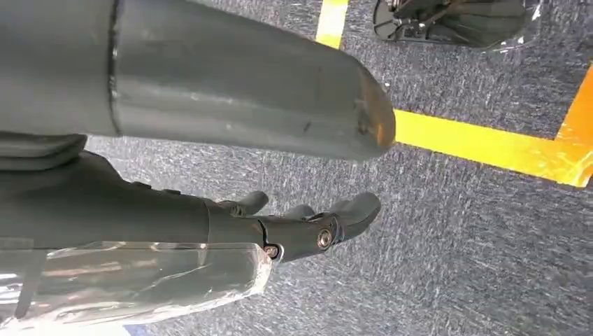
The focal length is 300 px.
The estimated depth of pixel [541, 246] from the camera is 461 mm.
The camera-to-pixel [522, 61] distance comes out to 441 mm.
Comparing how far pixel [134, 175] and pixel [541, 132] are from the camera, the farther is pixel [134, 175].
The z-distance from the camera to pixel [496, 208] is 487 mm.
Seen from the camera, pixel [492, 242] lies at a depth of 496 mm.
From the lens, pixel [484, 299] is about 512 mm away.
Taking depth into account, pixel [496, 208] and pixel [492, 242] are 59 mm apart.
